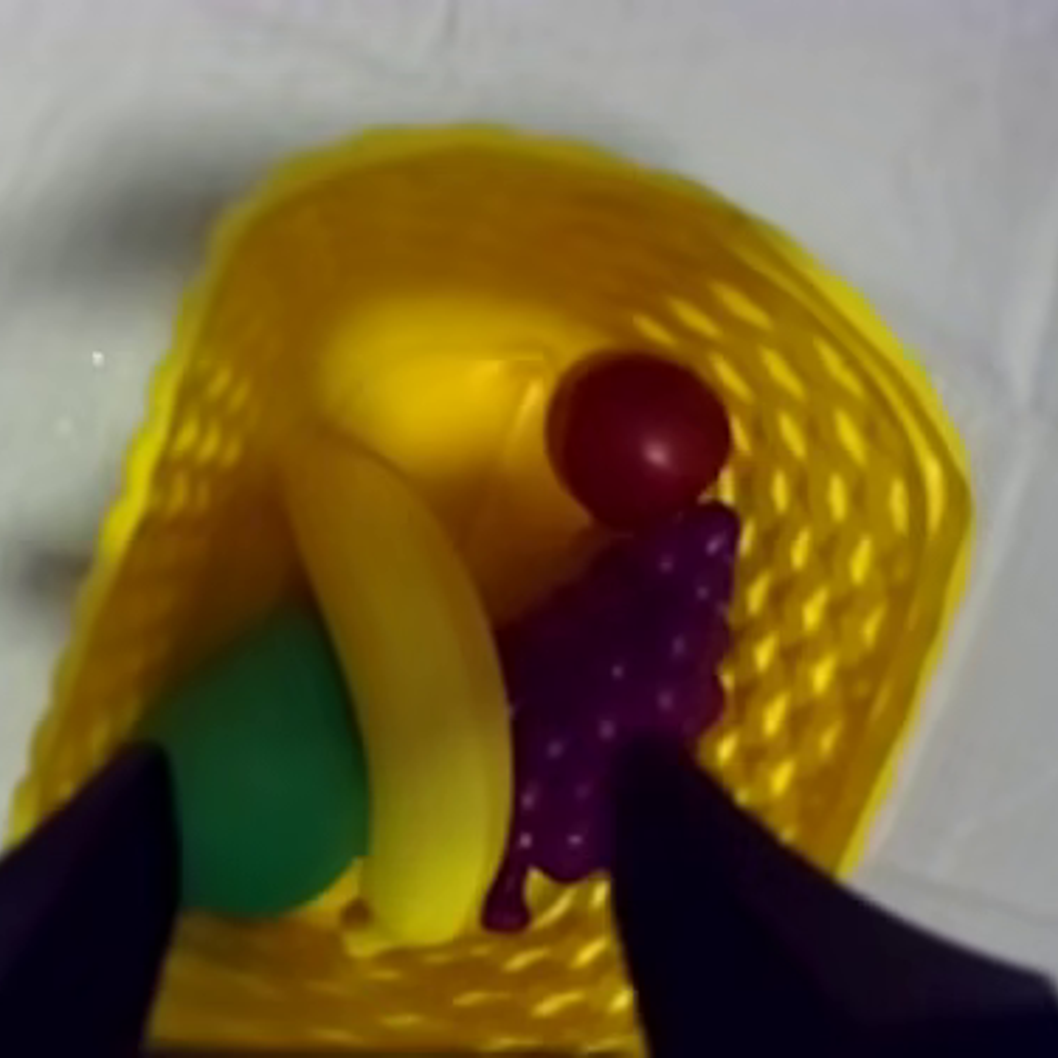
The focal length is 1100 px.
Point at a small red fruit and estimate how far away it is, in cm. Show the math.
Location: (642, 437)
Edge pixels: (575, 495), (694, 375)
Size in pixels = sqrt((694 - 575)**2 + (495 - 375)**2) = 169 px
Physical size ~ 4.4 cm
Distance = focal length * physical size / size in pixels = 1100 * 4.4 / 169 = 28.6 cm
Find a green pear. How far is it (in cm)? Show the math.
Location: (263, 763)
Edge pixels: (230, 644), (290, 911)
Size in pixels = sqrt((290 - 230)**2 + (911 - 644)**2) = 274 px
Physical size ~ 6.7 cm
Distance = focal length * physical size / size in pixels = 1100 * 6.7 / 274 = 26.9 cm
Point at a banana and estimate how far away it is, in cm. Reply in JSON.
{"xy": [406, 634], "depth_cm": 25.6}
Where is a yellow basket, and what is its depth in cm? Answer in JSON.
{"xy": [868, 423], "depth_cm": 24.4}
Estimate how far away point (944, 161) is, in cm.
31.9
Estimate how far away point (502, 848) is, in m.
0.27
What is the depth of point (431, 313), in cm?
29.2
